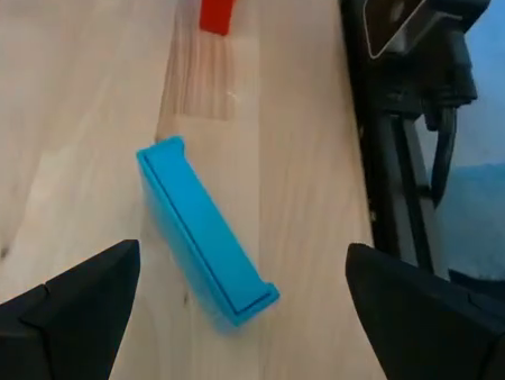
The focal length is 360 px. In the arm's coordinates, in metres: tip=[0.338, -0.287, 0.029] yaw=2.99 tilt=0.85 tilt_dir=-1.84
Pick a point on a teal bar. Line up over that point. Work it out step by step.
Teal bar: pixel (204, 232)
Spot straight below the gripper: (241, 257)
Error right in the image ≈ -0.012 m
Error up in the image ≈ 0.005 m
Image right, in the arm's axes = (cos(yaw), sin(yaw)) = (cos(2.99), sin(2.99)) = (-0.989, 0.151)
Image up, in the arm's axes = (-sin(yaw), cos(yaw)) = (-0.151, -0.989)
Move = error right × image right + error up × image up = -0.012 × (-0.989, 0.151) + 0.005 × (-0.151, -0.989) = (0.011, -0.007) m
Goal = tip + move = (0.338, -0.287) + (0.011, -0.007) = (0.349, -0.294) m
Length of the move = √(0.011² + (-0.007)²) = 0.013 m
Lined up before moving (within 0.02 m)? 0.013 < 0.02, so yes
